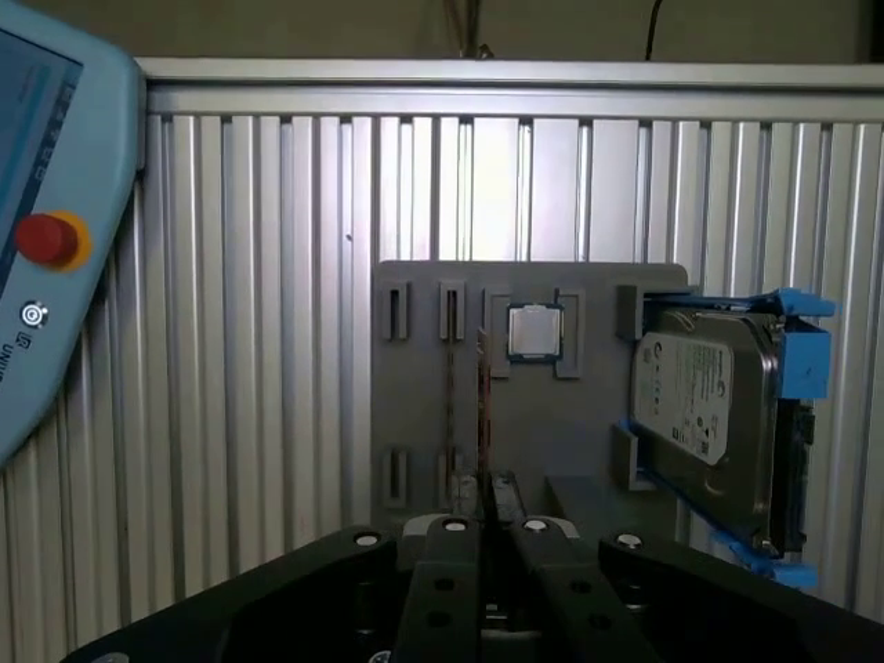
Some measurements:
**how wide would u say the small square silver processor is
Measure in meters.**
0.034 meters

